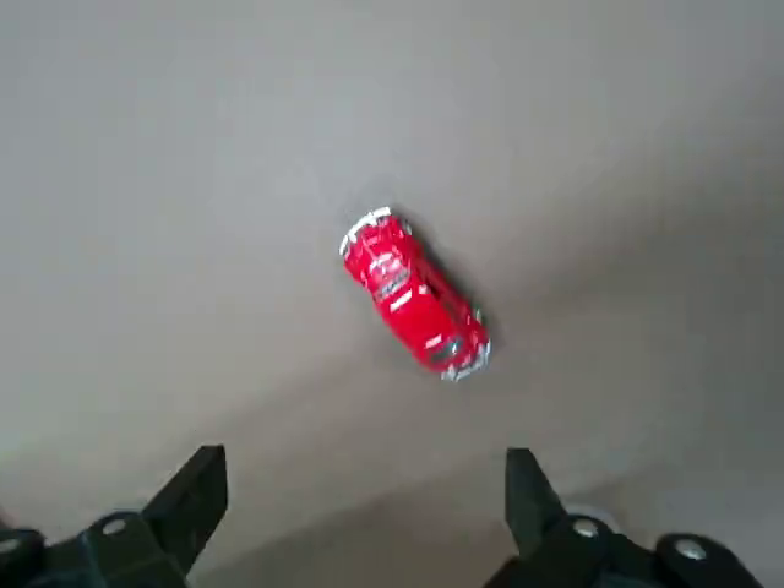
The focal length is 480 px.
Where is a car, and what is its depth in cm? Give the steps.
Pixel: (436, 324)
Edge pixels: (355, 223), (477, 371)
Size in the image = √((477 − 355)² + (371 − 223)²) = 192 px
True size ≈ 12.3 cm
Distance = focal length × true size ÷ size in the image = 480 × 12.3 ÷ 192 = 30.8 cm
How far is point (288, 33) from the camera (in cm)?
29.0
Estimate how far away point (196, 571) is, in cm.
42.0
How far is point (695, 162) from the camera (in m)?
0.262
